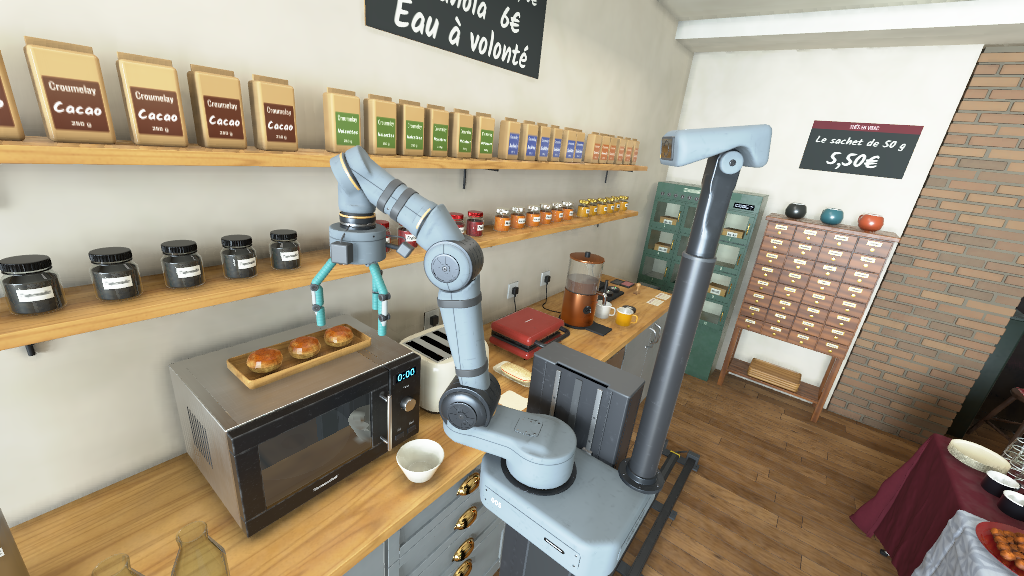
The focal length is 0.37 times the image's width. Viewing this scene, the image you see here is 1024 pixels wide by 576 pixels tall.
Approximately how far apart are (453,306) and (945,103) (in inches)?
141.81

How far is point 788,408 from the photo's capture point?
3294 mm

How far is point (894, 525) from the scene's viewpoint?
1957mm

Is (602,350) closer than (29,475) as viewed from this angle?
No

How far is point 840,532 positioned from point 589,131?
259.5 cm

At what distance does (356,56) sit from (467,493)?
134.4cm

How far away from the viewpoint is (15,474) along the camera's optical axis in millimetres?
881

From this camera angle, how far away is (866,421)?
317.9 centimetres

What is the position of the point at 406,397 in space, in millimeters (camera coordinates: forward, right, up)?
(1182, -304, -316)

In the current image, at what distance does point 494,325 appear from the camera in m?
1.847

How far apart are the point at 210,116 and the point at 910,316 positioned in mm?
4047

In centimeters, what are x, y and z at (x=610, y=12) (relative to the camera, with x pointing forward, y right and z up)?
(220.6, 53.0, 148.2)

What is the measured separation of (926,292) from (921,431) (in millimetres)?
1044

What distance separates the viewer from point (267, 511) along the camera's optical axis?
0.932m

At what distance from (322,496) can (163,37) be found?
111.0 cm

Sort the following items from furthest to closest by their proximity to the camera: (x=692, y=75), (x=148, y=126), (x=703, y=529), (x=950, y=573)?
(x=692, y=75), (x=703, y=529), (x=950, y=573), (x=148, y=126)

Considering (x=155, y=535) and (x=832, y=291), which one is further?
(x=832, y=291)

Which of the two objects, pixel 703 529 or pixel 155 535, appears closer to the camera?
pixel 155 535

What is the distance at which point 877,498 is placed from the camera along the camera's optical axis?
2.144m

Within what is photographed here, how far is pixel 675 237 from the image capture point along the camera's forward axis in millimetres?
3423

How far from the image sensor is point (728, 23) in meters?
2.767

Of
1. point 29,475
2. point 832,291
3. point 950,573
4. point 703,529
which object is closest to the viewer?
point 29,475

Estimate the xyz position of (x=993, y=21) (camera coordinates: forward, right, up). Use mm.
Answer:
(2094, 2458, 1361)
